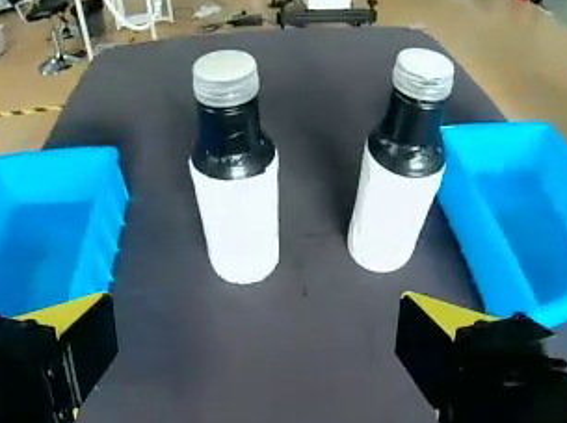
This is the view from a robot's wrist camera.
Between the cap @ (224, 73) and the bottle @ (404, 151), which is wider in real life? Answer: the bottle
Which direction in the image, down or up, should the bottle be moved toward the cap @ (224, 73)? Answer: up
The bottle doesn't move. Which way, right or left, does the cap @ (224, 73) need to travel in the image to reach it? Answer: right
